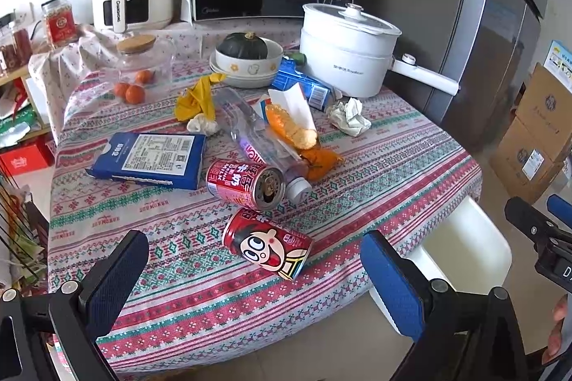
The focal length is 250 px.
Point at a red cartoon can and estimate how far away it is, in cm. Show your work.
Pixel: (267, 248)
Endpoints: (227, 224), (305, 262)
Size in the image = sqrt((305 - 227)^2 + (262 - 224)^2) = 87 px
Real size: about 8.5 cm
Depth = focal length * real size / size in the image = 250 * 8.5 / 87 = 24.4 cm
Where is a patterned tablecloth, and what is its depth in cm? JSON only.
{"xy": [387, 170], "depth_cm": 37.6}
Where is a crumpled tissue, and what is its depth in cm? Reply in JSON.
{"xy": [349, 117], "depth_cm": 41.0}
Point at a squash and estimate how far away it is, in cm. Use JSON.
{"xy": [242, 46], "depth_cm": 46.8}
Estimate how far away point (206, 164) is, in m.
0.368
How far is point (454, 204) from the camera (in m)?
0.326
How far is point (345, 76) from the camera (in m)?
0.487
